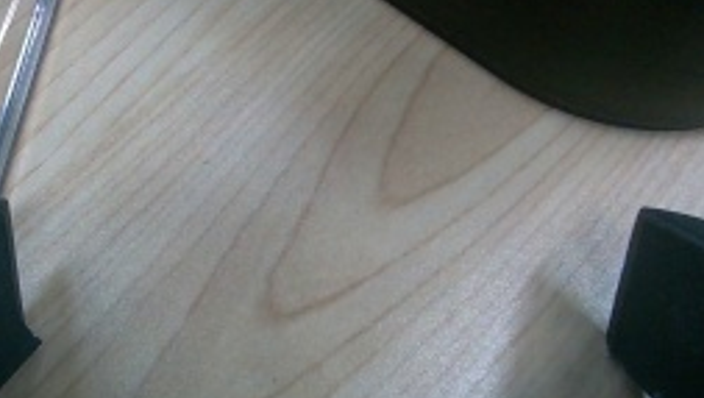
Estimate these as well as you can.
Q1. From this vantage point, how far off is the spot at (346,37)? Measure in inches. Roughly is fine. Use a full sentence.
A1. Relative to the camera, the spot at (346,37) sits at a depth of 5 in.

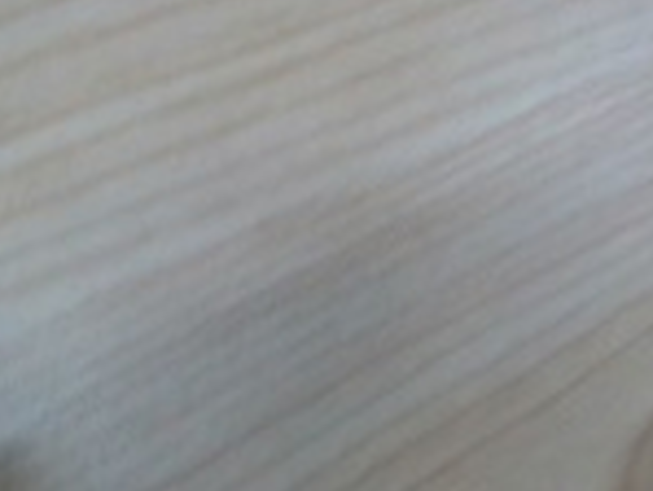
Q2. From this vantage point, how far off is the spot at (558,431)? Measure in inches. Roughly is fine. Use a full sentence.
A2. Relative to the camera, the spot at (558,431) sits at a depth of 4 in.

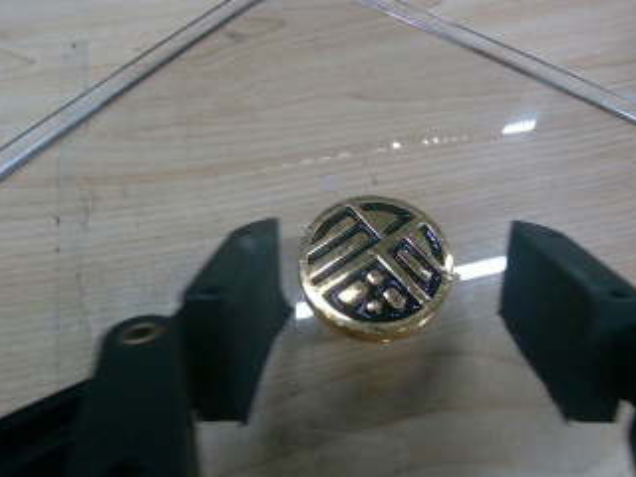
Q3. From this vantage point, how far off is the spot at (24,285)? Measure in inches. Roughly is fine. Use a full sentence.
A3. Relative to the camera, the spot at (24,285) sits at a depth of 5 in.

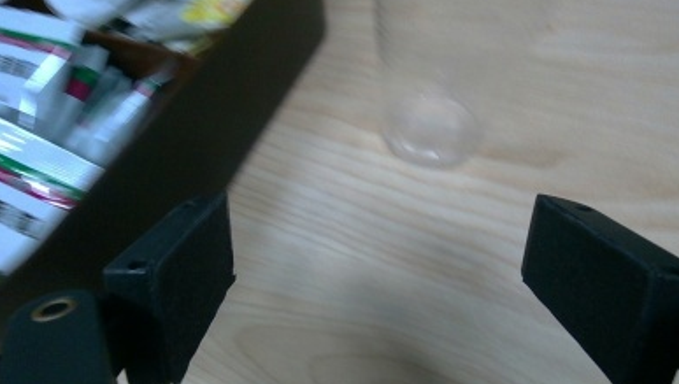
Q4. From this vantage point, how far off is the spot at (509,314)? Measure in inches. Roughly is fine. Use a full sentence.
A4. Relative to the camera, the spot at (509,314) sits at a depth of 6 in.

